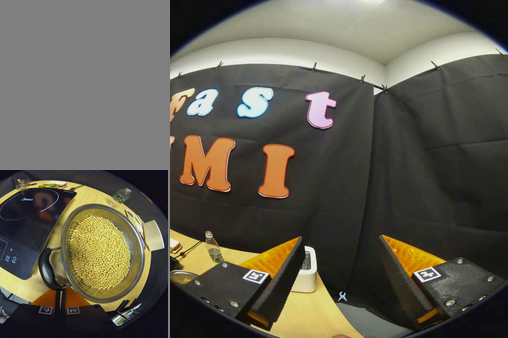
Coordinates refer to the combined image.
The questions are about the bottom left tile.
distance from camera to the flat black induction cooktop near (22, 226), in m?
0.102 m.
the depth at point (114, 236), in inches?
8.3 in.
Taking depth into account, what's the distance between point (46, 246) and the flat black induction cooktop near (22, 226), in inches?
3.0 in.
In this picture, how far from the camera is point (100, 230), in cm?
19.4 cm.
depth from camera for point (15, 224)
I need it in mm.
95 mm.
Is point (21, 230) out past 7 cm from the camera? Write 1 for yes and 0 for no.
1
